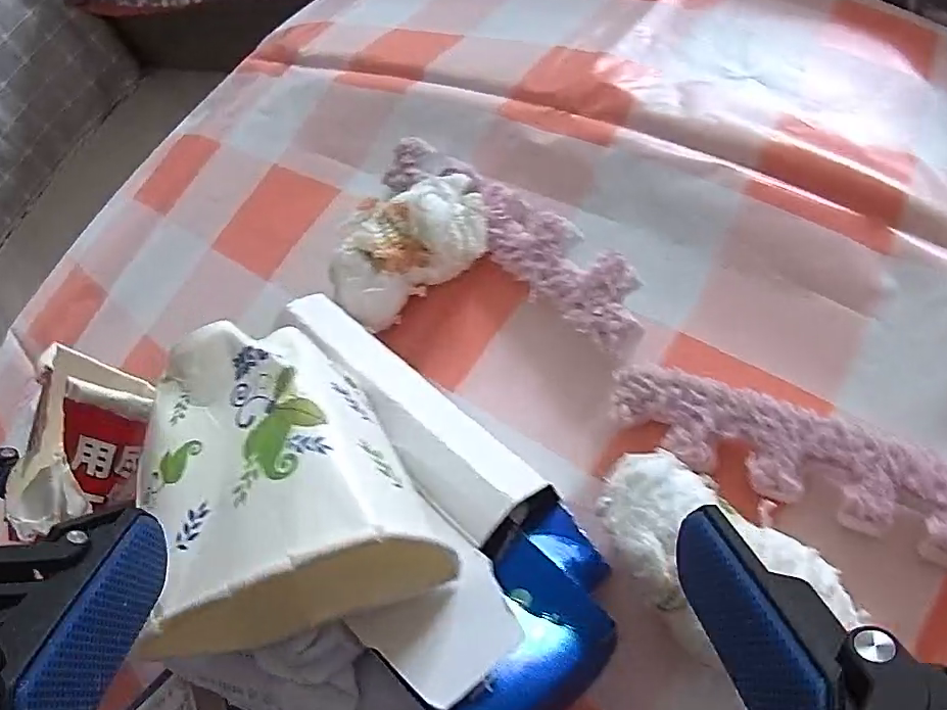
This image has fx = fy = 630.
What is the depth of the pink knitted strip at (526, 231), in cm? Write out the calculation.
Physical span ~ 2.6 cm
Edge pixels: (501, 265), (543, 209)
Span in pixels = sqrt((543 - 501)**2 + (265 - 209)**2) = 70 px
Depth = focal length * physical span / span in pixels = 630 * 2.6 / 70 = 23.4 cm
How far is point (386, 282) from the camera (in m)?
0.22
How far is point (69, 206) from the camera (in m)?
1.05
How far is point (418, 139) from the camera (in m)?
0.27
